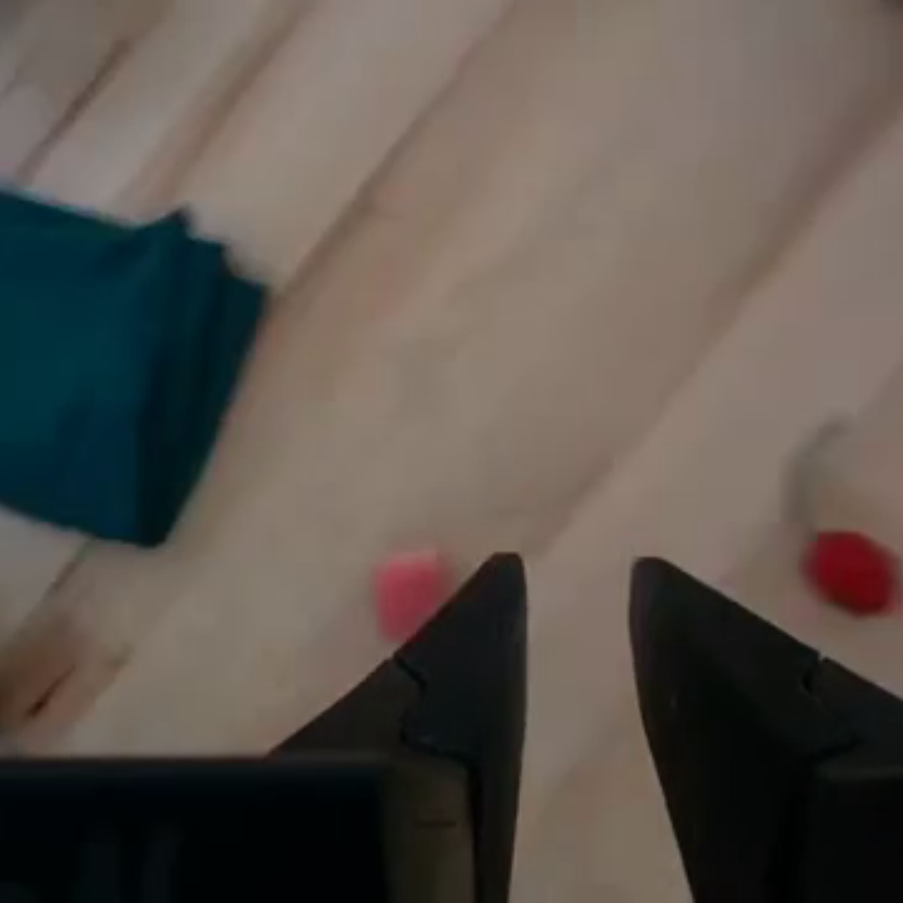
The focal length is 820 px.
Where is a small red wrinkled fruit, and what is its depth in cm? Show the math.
Location: (851, 565)
Edge pixels: (837, 606), (870, 541)
Size in the image = sqrt((870 - 837)**2 + (606 - 541)**2) = 73 px
Real size ~ 2.0 cm
Depth = focal length * real size / size in the image = 820 * 2.0 / 73 = 22.5 cm
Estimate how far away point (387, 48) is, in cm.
30.6
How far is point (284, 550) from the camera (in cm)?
28.1
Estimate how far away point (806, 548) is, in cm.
24.0
